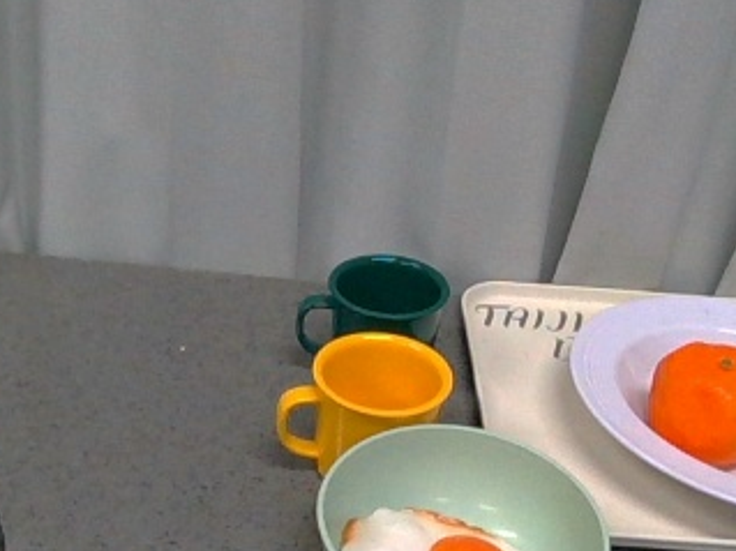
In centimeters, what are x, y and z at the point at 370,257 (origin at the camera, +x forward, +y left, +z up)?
(60.7, -0.1, 1.1)

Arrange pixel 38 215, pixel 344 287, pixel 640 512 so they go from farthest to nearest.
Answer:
pixel 38 215
pixel 344 287
pixel 640 512

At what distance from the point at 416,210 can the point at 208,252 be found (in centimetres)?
16.2

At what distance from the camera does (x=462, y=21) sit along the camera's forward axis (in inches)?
24.39

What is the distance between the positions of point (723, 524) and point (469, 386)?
178mm

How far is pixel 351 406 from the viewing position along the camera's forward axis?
46.2 centimetres

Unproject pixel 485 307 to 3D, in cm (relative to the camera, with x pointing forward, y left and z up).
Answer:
(69.6, -8.6, -2.5)

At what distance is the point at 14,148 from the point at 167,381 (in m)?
0.241

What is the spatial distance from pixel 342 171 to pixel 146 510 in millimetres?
305

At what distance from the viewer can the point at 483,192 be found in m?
0.677

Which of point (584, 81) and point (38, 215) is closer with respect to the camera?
point (584, 81)

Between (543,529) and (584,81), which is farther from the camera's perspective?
(584,81)

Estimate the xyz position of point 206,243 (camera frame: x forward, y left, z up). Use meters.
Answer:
(0.709, 0.125, 0.024)

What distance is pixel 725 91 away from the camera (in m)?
0.645

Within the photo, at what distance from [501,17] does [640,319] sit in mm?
225

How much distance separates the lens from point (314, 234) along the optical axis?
2.335ft

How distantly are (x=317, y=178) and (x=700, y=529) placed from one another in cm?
35.5

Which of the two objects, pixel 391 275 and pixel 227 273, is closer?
pixel 391 275

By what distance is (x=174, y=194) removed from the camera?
0.690 meters

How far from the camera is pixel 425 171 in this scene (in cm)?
68.0

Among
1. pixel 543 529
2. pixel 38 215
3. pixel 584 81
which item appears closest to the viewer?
pixel 543 529

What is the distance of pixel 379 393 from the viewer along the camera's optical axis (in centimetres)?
51.3

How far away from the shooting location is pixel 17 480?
48.8cm
